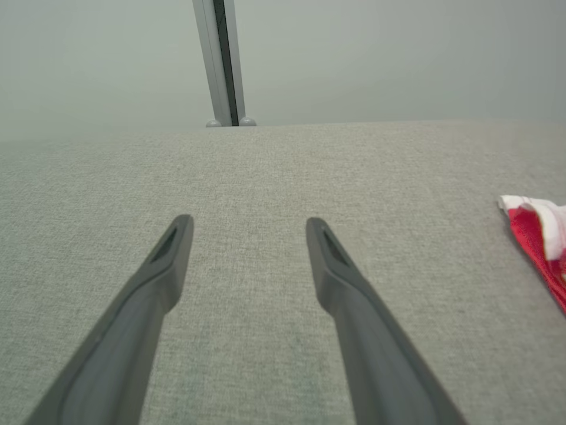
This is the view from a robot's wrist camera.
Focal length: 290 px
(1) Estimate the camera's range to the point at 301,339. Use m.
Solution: 0.145
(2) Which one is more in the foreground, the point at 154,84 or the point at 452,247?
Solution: point at 452,247
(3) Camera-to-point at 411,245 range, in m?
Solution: 0.190
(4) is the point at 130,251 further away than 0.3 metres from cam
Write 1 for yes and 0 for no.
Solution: 0
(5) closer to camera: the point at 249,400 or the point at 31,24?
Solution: point at 249,400
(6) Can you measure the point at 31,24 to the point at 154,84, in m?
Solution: 0.254
